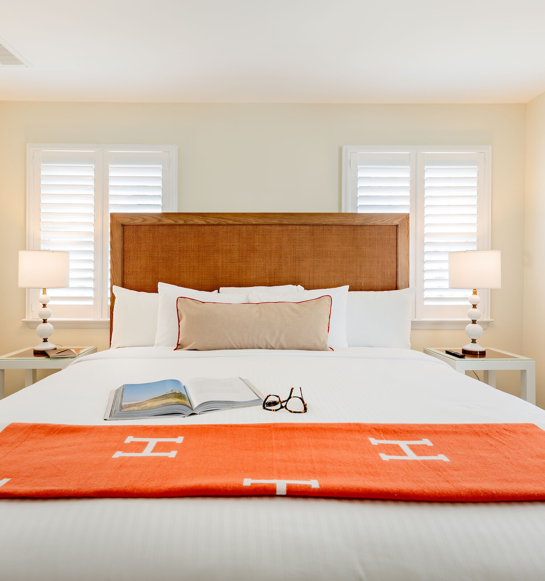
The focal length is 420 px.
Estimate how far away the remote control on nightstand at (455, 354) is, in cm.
271.1
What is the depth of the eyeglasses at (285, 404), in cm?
133.1
